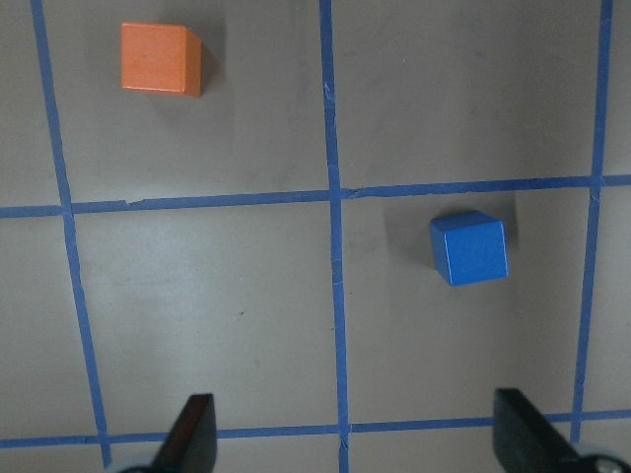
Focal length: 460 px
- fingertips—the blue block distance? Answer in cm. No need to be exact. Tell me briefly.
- Close to 25 centimeters.
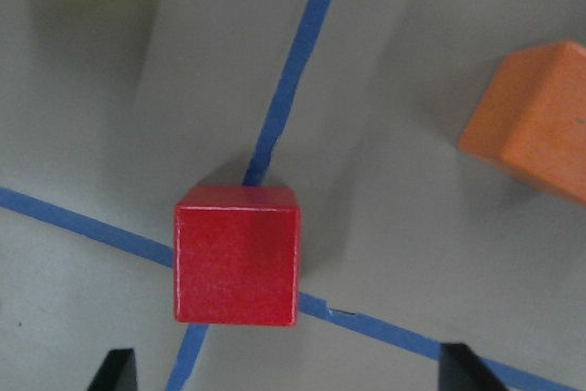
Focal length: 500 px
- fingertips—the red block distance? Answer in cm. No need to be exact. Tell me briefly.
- Close to 5 centimeters.
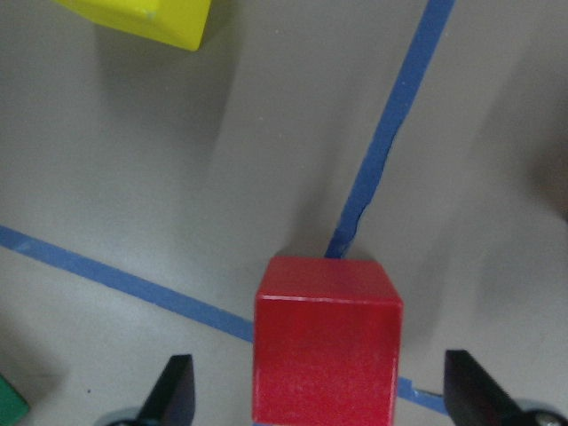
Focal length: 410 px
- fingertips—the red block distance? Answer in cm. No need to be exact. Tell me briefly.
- Close to 4 centimeters.
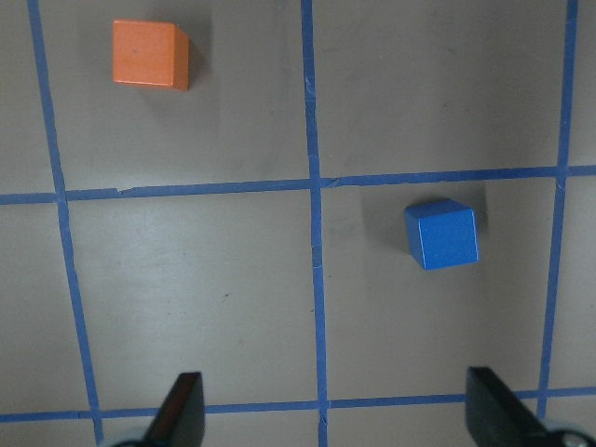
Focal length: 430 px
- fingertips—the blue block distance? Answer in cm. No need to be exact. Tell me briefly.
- Close to 25 centimeters.
